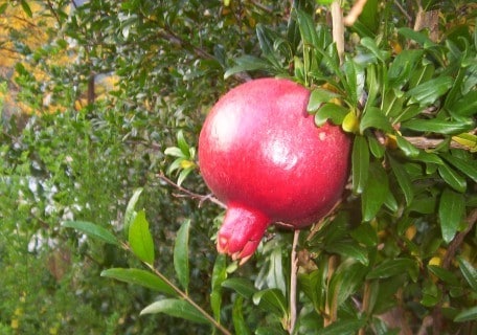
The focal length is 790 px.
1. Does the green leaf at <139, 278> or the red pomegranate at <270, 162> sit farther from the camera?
the green leaf
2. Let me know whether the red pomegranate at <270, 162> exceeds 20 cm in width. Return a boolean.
false
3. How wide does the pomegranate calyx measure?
2.2 cm
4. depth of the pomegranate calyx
42.8 cm
